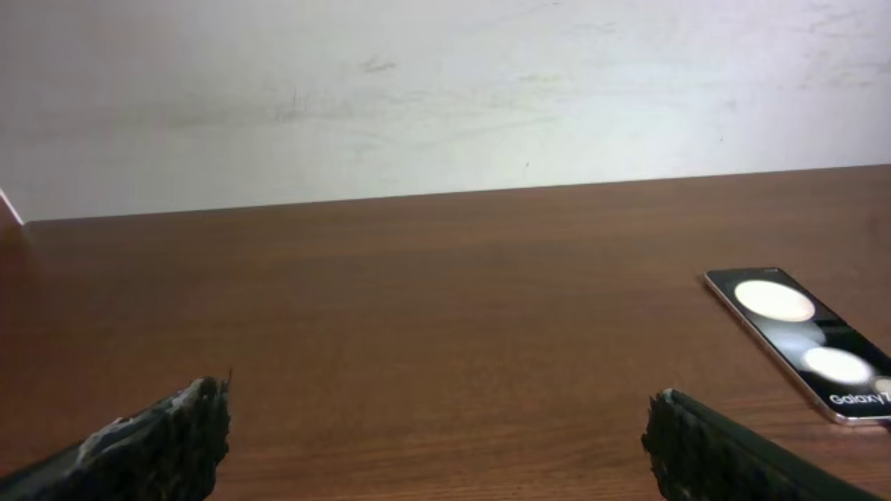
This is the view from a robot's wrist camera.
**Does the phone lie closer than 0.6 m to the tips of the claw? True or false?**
true

